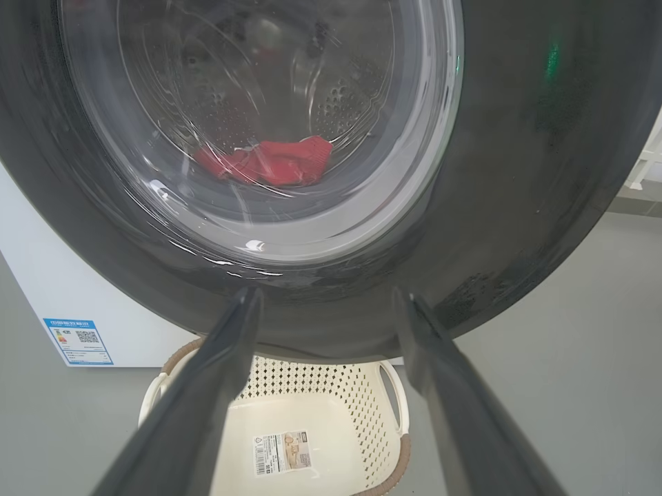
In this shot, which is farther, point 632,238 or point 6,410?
point 632,238

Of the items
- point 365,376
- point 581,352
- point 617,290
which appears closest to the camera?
point 365,376

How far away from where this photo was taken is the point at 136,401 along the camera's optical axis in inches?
20.89

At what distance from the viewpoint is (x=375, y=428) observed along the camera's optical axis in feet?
1.535

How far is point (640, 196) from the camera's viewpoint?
1.471 metres

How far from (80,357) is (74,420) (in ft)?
0.314

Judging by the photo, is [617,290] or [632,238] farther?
[632,238]

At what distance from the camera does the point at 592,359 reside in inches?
29.60

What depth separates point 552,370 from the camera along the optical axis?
711 mm

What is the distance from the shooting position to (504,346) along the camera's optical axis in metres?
0.748

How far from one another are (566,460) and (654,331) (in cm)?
57.7

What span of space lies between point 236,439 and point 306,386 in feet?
0.450

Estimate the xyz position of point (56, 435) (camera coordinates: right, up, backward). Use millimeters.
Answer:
(-416, -284, -470)

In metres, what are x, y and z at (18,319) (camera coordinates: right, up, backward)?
(-0.604, -0.139, -0.613)

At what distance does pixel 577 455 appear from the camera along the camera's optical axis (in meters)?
0.558

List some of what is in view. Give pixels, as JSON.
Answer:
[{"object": "clothes", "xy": [271, 161]}]

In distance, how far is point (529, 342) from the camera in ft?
2.529

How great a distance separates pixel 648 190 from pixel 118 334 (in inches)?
83.30
